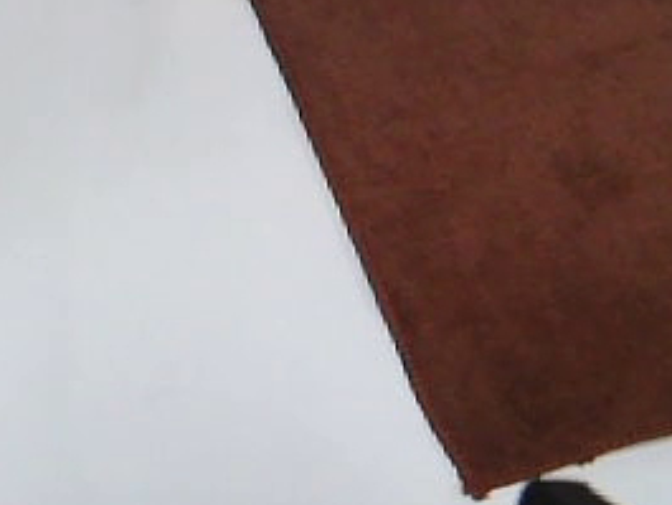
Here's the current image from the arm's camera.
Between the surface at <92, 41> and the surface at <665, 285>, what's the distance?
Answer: 25.4 cm
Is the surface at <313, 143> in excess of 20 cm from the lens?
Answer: Yes
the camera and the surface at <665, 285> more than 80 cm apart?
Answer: No
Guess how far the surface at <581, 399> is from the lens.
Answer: 43.2 cm
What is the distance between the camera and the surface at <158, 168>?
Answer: 48.8 cm
